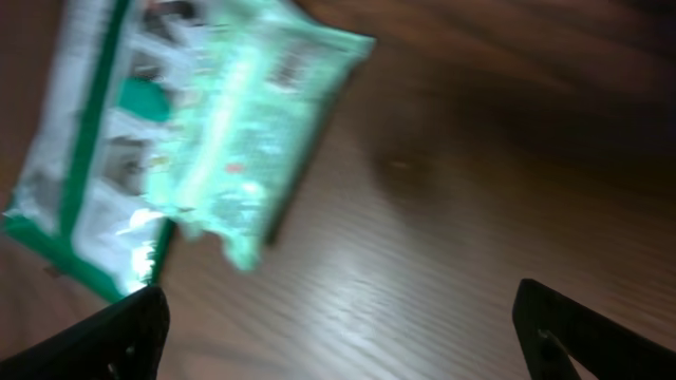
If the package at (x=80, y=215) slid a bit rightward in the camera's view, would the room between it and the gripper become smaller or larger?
smaller
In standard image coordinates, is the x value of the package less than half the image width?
yes
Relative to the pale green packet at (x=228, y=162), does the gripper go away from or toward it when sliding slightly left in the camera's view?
toward
